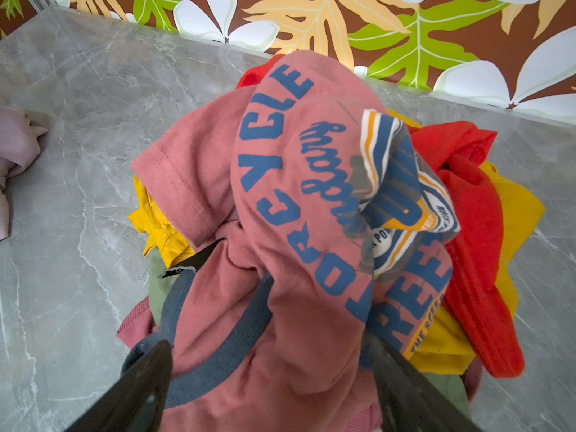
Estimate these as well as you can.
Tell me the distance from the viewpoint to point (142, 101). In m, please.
0.378 metres
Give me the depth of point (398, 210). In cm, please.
14.2 centimetres
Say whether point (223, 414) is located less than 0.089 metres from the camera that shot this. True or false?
false
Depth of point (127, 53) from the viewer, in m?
0.432 metres
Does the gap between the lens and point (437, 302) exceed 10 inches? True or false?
false
